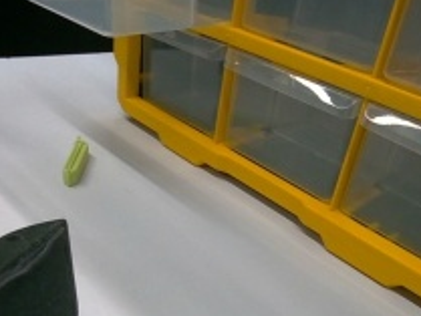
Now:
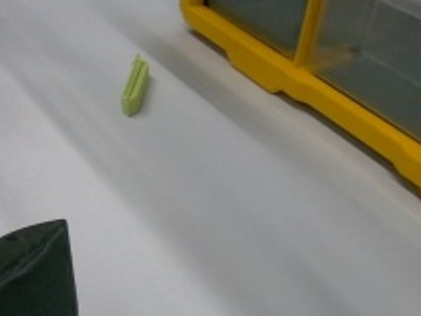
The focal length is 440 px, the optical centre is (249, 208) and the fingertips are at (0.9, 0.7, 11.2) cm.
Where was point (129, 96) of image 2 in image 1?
[70, 169]
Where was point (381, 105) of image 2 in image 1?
[286, 170]
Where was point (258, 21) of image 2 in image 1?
[185, 108]
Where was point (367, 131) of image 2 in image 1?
[275, 191]
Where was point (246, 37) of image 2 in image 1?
[175, 121]
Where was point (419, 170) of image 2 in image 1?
[317, 219]
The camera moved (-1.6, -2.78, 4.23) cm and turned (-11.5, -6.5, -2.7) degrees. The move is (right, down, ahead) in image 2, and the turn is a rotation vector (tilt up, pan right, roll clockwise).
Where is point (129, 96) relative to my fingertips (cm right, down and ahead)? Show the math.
Match in image 1: (70, 169)
Lens distortion: small
With the camera's turn undone = (70, 169) rotated by (11.5, 6.5, 2.7) degrees = (124, 73)
Shift in y = 73 − 96 = -23 px
Pixels from centre = 73 − 208 = -135 px
Depth = (focal length × move down − pixels from centre × move ahead) / shift = (440 × (-2.78) − (-135) × 4.23) / (-23) = (-1223.2 − (-571.05)) / (-23) = -652.15 / (-23) = 28.4 cm
Right of the camera = (x − centre x) × depth / focal length = (129 − 249) × 28.4 / 440 = -7.7 cm
Down from the camera = (y − centre y) × depth / focal length = (96 − 208) × 28.4 / 440 = -7.2 cm
From the fingertips = (right, down, depth) − fingertips = (-7.7, -7.2, 28.4) − (0.9, 0.7, 11.2) = (-8.6, -7.9, 17.2) cm
Between the fingers? no
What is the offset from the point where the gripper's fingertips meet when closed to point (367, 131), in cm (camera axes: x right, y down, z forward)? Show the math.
Match in image 1: (275, 191)
Lens distortion: small
With the camera's turn undone = (275, 191) rotated by (11.5, 6.5, 2.7) degrees = (330, 102)
Shift in x = 330 − 367 = -37 px
Pixels from centre = 330 − 249 = 81 px
Depth = (focal length × move right − pixels from centre × move ahead) / shift = (440 × (-1.6) − 81 × 4.23) / (-37) = (-704 − 342.63) / (-37) = -1046.63 / (-37) = 28.3 cm
Right of the camera = (x − centre x) × depth / focal length = (367 − 249) × 28.3 / 440 = 7.6 cm
Down from the camera = (y − centre y) × depth / focal length = (131 − 208) × 28.3 / 440 = -5.0 cm
From the fingertips = (right, down, depth) − fingertips = (7.6, -5.0, 28.3) − (0.9, 0.7, 11.2) = (6.7, -5.7, 17.1) cm
Between the fingers? no
